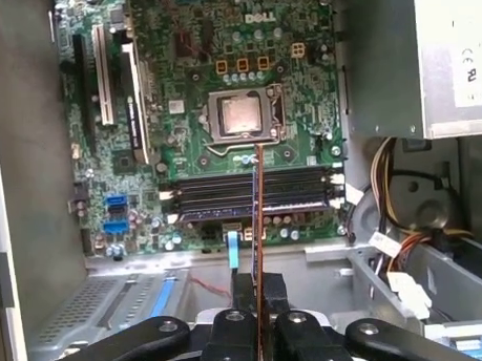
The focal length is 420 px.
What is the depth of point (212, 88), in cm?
37.0
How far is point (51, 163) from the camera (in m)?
0.343
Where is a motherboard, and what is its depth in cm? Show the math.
Pixel: (179, 81)
Edges: (67, 117), (337, 96)
Size in the image = √((337 − 67)² + (117 − 96)²) = 271 px
Real size ≈ 24.2 cm
Distance = focal length × real size ÷ size in the image = 420 × 24.2 ÷ 271 = 37.5 cm
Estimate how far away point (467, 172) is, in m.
0.365
